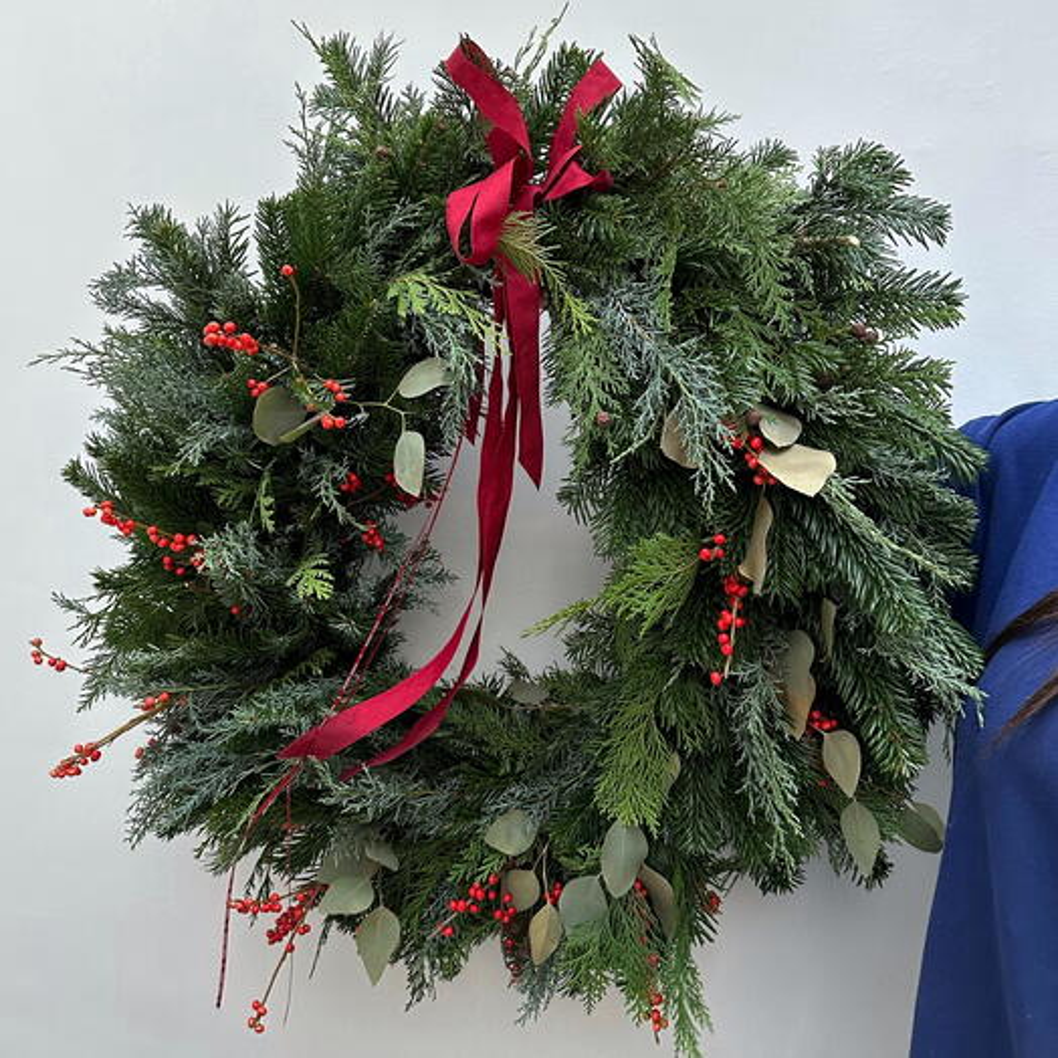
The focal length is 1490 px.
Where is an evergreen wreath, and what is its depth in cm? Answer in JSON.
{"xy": [671, 485], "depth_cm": 84.7}
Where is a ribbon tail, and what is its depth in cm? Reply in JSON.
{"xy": [525, 366], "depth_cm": 85.0}
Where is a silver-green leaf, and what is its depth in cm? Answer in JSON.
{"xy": [378, 941], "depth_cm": 89.1}
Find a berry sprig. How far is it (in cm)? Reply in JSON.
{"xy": [651, 964], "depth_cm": 87.3}
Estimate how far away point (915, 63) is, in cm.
101.7
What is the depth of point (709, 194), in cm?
83.5
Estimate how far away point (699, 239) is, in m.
0.843
